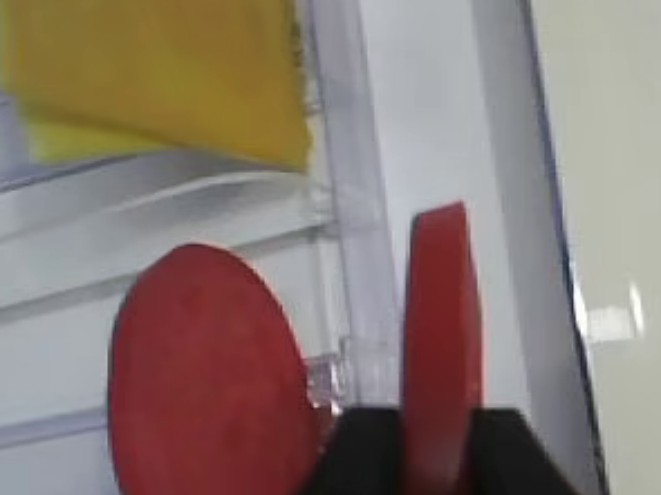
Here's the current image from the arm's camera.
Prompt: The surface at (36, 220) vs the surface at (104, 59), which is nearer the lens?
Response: the surface at (104, 59)

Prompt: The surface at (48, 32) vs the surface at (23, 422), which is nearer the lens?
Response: the surface at (48, 32)

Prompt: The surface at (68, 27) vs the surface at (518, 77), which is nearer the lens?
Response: the surface at (68, 27)

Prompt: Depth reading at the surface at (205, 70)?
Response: 10.8 inches

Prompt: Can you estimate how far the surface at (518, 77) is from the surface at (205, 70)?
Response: 3.2 inches

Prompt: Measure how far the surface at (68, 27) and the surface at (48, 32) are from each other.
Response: 0.2 inches

